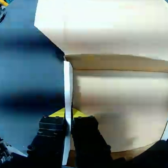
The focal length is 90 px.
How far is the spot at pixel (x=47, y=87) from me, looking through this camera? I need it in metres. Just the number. 0.117
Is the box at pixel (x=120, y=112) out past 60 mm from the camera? Yes
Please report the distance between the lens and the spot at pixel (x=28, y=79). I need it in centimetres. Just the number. 12.1
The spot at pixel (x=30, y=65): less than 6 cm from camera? No
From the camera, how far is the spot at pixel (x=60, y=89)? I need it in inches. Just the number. 4.5
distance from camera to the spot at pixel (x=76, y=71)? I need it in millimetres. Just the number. 111
